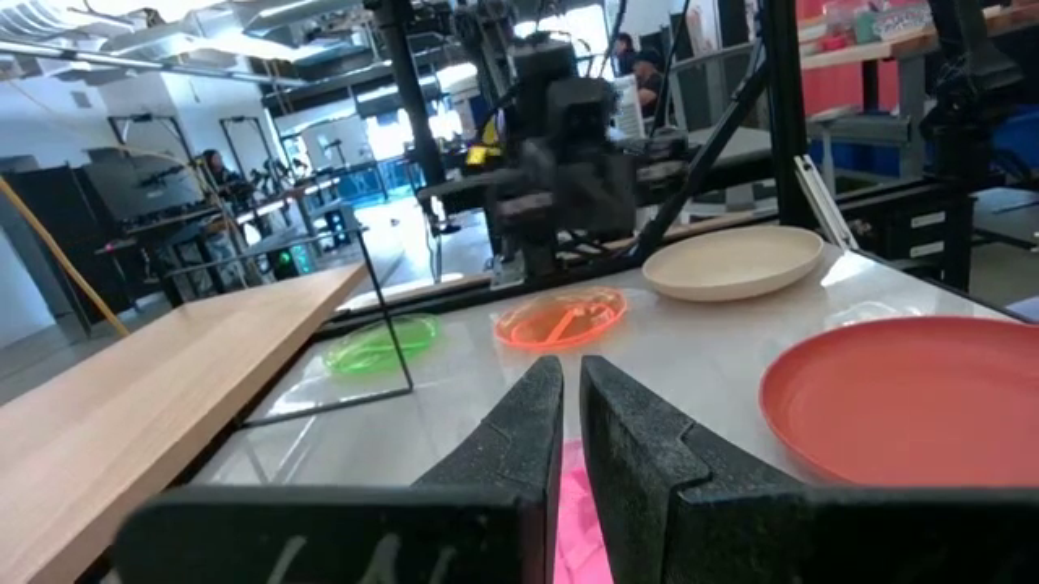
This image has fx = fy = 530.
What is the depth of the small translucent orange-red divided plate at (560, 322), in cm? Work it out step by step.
True size ≈ 15.4 cm
Edge pixels: (496, 328), (625, 310)
Apparent size = sqrt((625 - 496)^2 + (328 - 310)^2) = 130 px
Distance = focal length * true size / apparent size = 530 * 15.4 / 130 = 62.8 cm
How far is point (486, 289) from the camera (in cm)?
77.9
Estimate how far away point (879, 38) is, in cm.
232.5
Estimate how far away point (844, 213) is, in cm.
72.4
